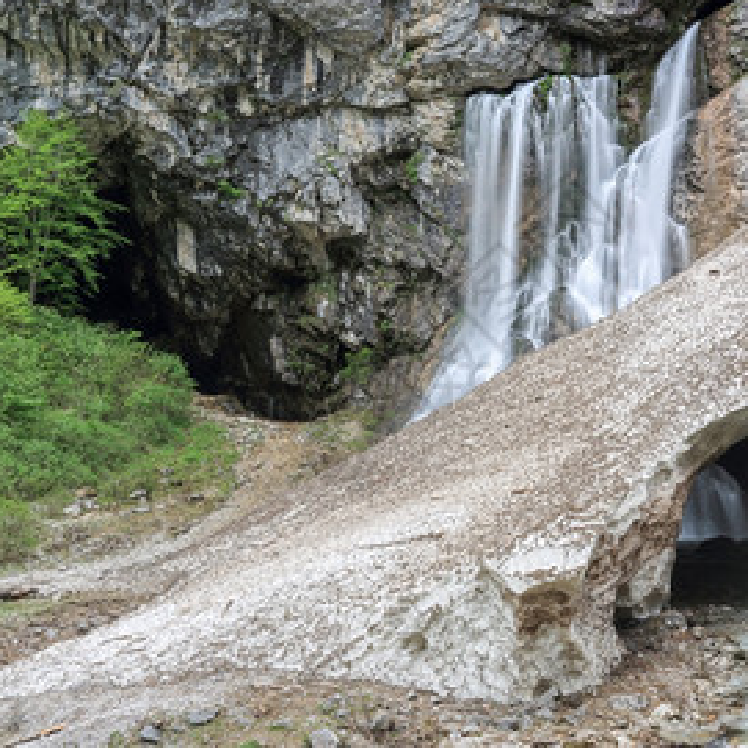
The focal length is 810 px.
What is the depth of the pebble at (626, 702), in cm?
611.3
